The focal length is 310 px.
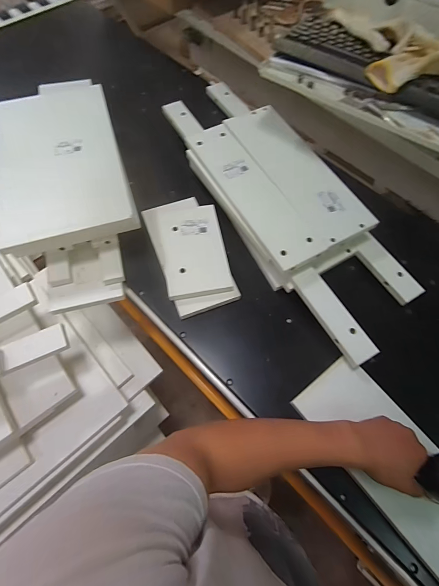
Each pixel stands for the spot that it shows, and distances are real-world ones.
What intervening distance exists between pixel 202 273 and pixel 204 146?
0.970 feet

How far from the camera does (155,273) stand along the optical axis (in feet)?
2.042

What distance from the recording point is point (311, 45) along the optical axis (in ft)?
2.018

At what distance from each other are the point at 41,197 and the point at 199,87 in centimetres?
62.2

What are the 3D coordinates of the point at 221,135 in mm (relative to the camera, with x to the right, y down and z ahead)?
(4, -354, 703)

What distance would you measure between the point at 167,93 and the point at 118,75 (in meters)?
0.170

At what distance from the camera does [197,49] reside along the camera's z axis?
127.0 cm

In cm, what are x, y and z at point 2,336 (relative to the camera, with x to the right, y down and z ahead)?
(-47.7, 9.5, 68.8)

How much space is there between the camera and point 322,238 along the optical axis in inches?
23.44

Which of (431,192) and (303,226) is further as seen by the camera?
(431,192)

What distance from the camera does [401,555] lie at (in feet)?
1.516

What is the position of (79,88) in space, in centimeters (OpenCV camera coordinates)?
(-32.3, -47.1, 72.0)

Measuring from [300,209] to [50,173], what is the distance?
503 millimetres

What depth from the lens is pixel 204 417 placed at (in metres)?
1.365

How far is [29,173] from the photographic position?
1.996ft

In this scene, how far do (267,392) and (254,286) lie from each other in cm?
20.7

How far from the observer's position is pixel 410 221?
0.727 metres

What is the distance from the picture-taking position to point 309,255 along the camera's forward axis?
1.896 ft

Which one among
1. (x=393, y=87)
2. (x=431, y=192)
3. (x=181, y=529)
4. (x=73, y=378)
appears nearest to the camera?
(x=181, y=529)

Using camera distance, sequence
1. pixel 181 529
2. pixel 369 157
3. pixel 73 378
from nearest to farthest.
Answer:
pixel 181 529 → pixel 73 378 → pixel 369 157

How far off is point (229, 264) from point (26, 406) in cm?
49.5

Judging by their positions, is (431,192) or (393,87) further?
(431,192)

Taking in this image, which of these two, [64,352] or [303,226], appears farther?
[64,352]
